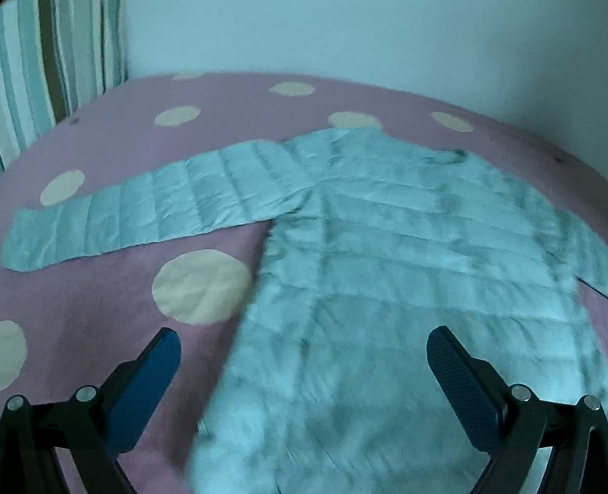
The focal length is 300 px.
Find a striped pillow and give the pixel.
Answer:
[1, 96]

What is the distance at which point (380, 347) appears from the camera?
237 mm

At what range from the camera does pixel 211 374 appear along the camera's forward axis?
230 millimetres

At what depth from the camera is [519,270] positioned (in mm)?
315

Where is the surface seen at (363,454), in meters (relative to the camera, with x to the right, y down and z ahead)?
(0.042, 0.147, 0.172)

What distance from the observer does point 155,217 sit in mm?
343

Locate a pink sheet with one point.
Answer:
[112,322]

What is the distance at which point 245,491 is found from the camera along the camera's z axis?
0.148 meters

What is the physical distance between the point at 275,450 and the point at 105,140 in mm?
643

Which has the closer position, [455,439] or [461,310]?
[455,439]

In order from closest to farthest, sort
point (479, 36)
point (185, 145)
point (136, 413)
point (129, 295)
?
point (136, 413)
point (129, 295)
point (185, 145)
point (479, 36)

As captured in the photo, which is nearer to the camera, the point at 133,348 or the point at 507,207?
the point at 133,348

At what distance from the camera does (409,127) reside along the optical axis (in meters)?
0.577

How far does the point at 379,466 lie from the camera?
0.164m

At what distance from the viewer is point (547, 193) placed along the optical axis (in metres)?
0.485

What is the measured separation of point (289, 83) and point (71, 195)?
1.946 feet

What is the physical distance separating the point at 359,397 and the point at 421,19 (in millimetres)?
861

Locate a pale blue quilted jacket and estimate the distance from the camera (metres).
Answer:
(377, 269), 0.295 metres

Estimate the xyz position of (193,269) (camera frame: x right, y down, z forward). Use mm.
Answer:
(-119, 24, 306)

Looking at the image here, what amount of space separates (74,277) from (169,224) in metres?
0.141
